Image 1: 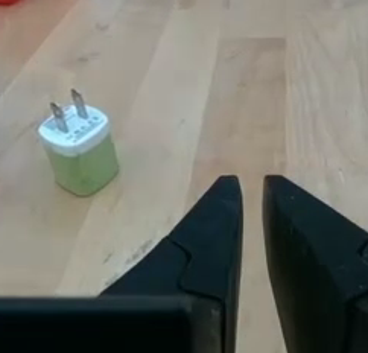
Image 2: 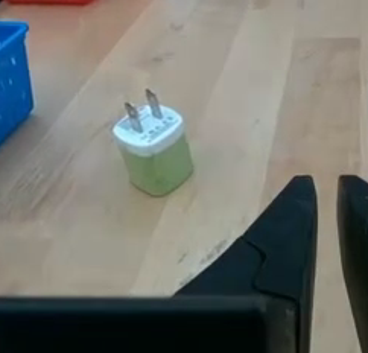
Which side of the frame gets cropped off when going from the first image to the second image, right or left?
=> right
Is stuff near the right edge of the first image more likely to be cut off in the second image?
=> yes
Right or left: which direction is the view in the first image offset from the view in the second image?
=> right
